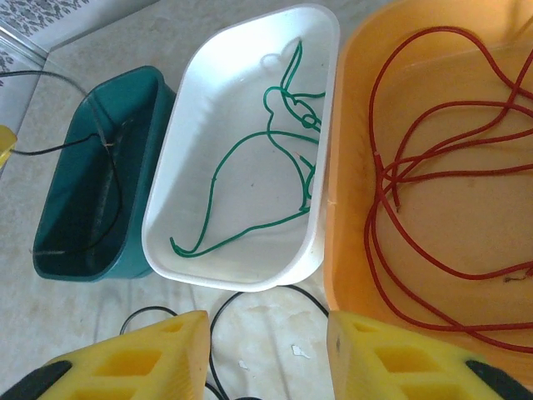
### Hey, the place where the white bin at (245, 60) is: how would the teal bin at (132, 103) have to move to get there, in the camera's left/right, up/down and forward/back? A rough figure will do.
15 centimeters right, 2 centimeters up and 8 centimeters back.

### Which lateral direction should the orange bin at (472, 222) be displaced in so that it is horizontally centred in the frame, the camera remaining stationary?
Left.

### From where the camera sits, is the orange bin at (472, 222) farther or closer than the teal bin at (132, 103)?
Closer.

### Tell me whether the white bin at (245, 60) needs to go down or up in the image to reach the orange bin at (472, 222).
Down.

